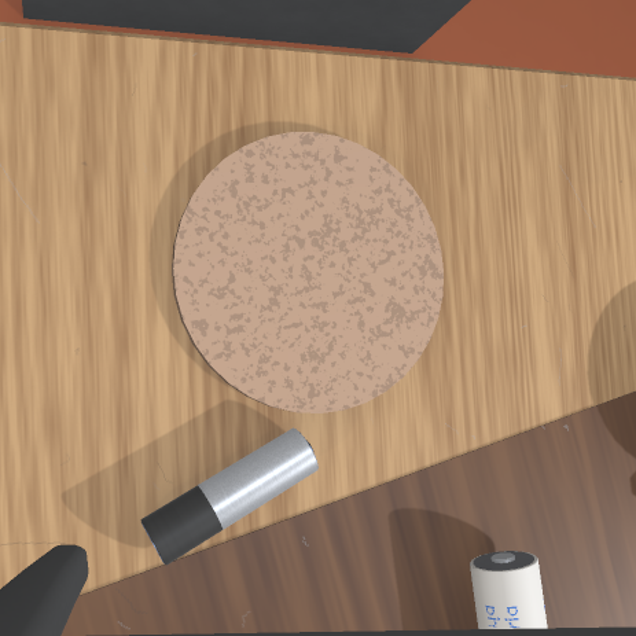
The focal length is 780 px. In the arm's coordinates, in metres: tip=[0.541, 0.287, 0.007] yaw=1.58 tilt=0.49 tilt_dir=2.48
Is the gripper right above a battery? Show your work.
Battery: at (230, 495)
Where the gripper would land: (243, 479)
Offset right in the image ≈ -0.004 m
Offset up in the image ≈ -0.004 m
Image right, in the arm's axes = (cos(yaw), sin(yaw)) = (cos(1.58), sin(1.58)) = (-0.009, 1.000)
Image up, in the arm's axes = (-sin(yaw), cos(yaw)) = (-1.000, -0.009)
Move = offset right · image right + offset up · image up = -0.004 · (-0.009, 1.000) + (-0.004) · (-1.000, -0.009) = (0.004, -0.004) m
Target = tip + move = (0.541, 0.287) + (0.004, -0.004) = (0.545, 0.283) m
Length of the move = √(0.004² + (-0.004)²) = 0.006 m
Lined up (within 0.02 m)? 0.006 < 0.02, so yes
